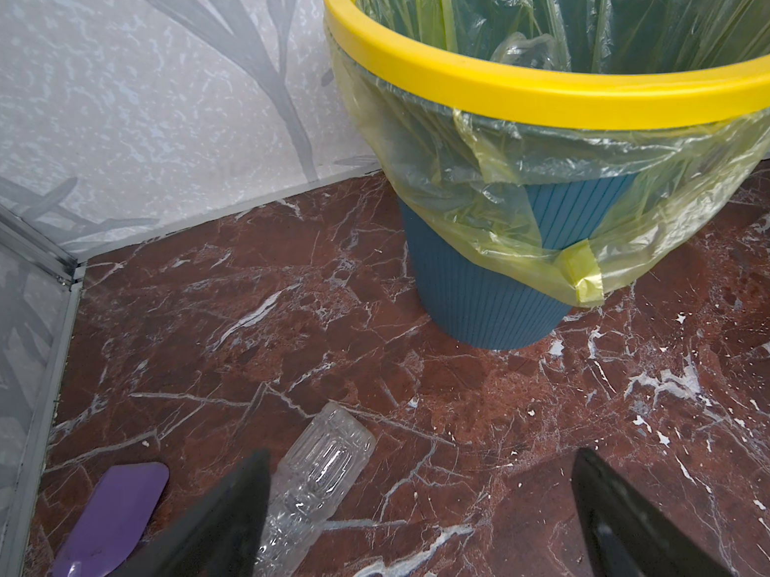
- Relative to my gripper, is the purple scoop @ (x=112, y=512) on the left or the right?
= left
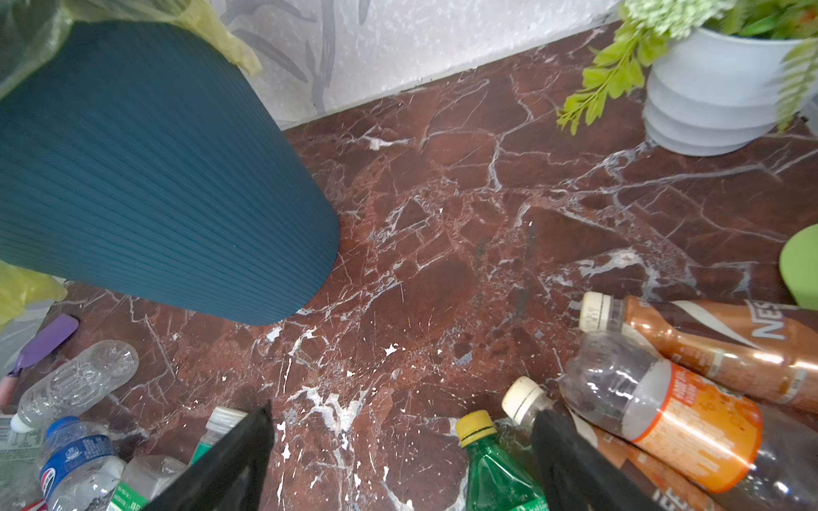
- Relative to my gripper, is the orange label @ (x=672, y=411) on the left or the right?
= right
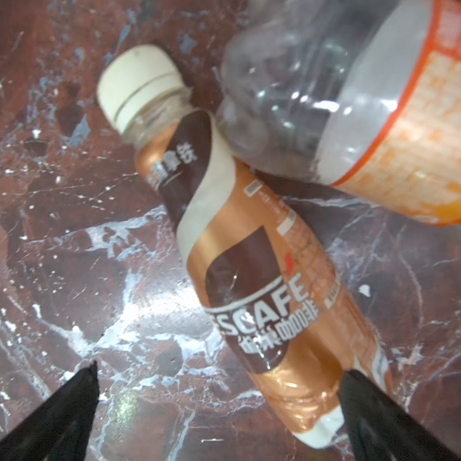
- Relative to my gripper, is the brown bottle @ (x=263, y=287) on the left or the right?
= right
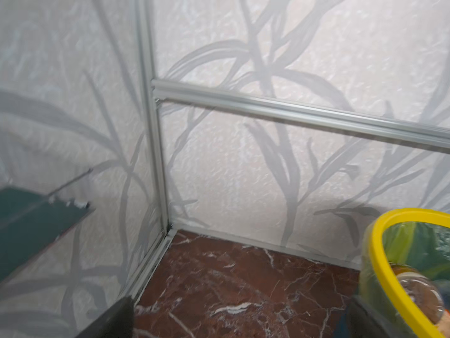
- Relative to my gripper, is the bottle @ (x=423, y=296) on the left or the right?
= right
